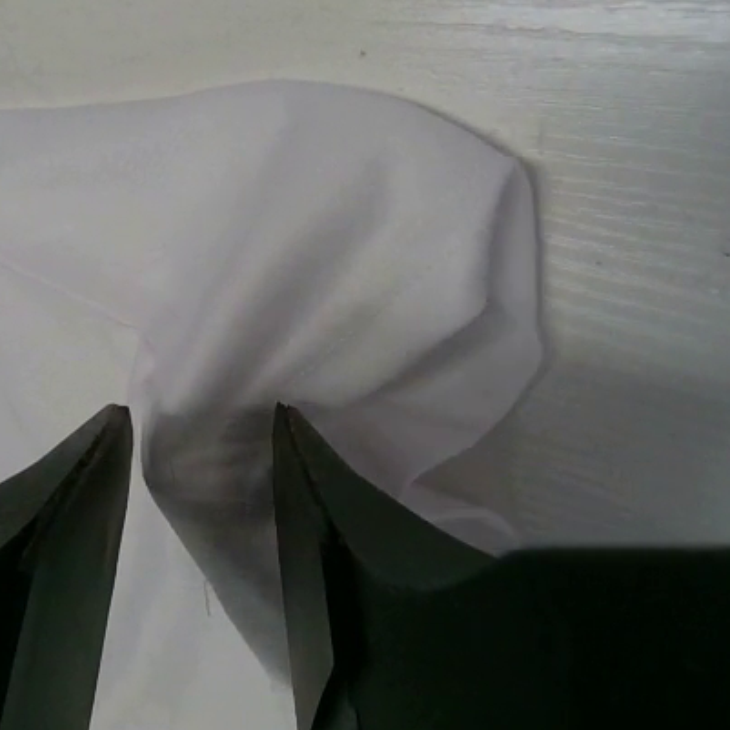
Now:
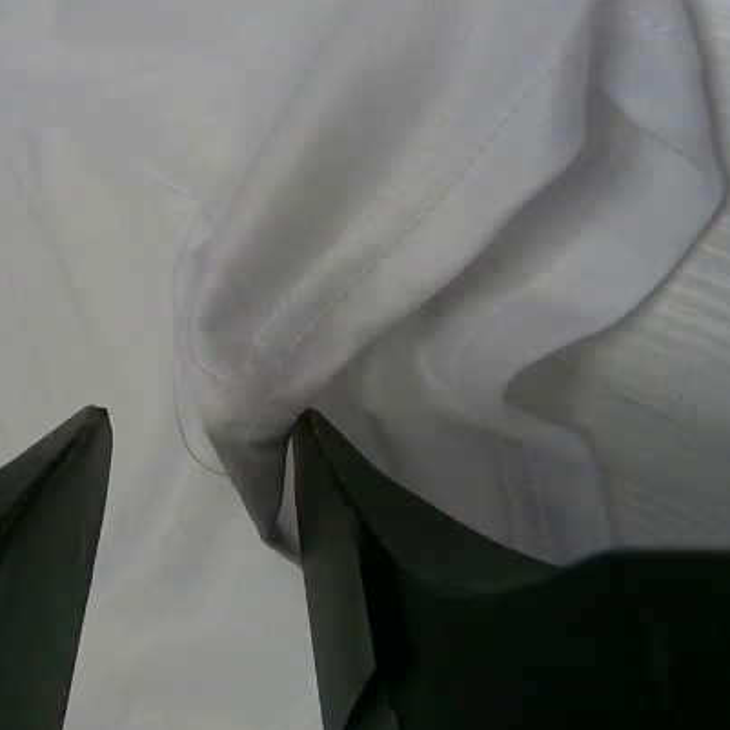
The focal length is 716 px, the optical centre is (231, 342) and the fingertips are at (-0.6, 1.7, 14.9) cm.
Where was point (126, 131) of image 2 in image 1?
[63, 270]
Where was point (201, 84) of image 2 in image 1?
[137, 226]
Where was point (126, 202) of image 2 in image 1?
[69, 335]
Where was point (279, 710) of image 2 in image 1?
out of view
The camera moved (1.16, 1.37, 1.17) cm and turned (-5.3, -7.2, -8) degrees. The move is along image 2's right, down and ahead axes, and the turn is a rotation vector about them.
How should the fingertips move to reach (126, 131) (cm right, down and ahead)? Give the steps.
Same point in image 1: (63, 270)
Lens distortion: small
Corrected for the turn = (63, 270) rotated by (5.3, 7.2, 8) degrees = (170, 188)
Shift in y = 188 − 131 = 57 px
Pixels from centre = 188 − 342 = -154 px
Depth = (focal length × move down − pixels from centre × move ahead) / shift = (716 × 1.37 − (-154) × 1.17) / 57 = (980.92 − (-180.18)) / 57 = 1161.1 / 57 = 20.4 cm
Right of the camera = (x − centre x) × depth / focal length = (126 − 231) × 20.4 / 716 = -3.0 cm
Down from the camera = (y − centre y) × depth / focal length = (131 − 342) × 20.4 / 716 = -6.0 cm
Offset = (right, down, depth) − fingertips = (-3.0, -6.0, 20.4) − (-0.6, 1.7, 14.9) = (-2.4, -7.7, 5.5) cm
Would closing now pinch that exact spot? no
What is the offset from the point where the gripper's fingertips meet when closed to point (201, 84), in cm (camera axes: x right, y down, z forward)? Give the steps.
Same point in image 1: (137, 226)
Lens distortion: small
Corrected for the turn = (137, 226) rotated by (5.3, 7.2, 8) degrees = (248, 152)
Shift in y = 152 − 84 = 68 px
Pixels from centre = 152 − 342 = -190 px
Depth = (focal length × move down − pixels from centre × move ahead) / shift = (716 × 1.37 − (-190) × 1.17) / 68 = (980.92 − (-222.3)) / 68 = 1203.22 / 68 = 17.7 cm
Right of the camera = (x − centre x) × depth / focal length = (201 − 231) × 17.7 / 716 = -0.7 cm
Down from the camera = (y − centre y) × depth / focal length = (84 − 342) × 17.7 / 716 = -6.4 cm
Offset = (right, down, depth) − fingertips = (-0.7, -6.4, 17.7) − (-0.6, 1.7, 14.9) = (-0.1, -8.1, 2.8) cm
Would closing now pinch that exact spot? no
